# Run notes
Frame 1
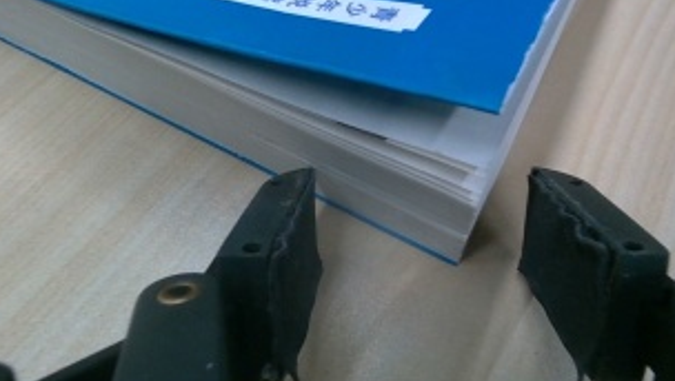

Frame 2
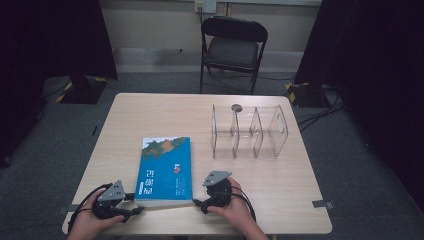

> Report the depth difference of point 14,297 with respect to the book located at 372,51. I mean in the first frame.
about 1.4 inches
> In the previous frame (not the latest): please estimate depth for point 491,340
about 4.4 inches
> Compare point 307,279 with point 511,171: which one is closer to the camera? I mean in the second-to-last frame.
point 307,279
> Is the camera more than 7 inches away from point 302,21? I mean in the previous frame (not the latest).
nope
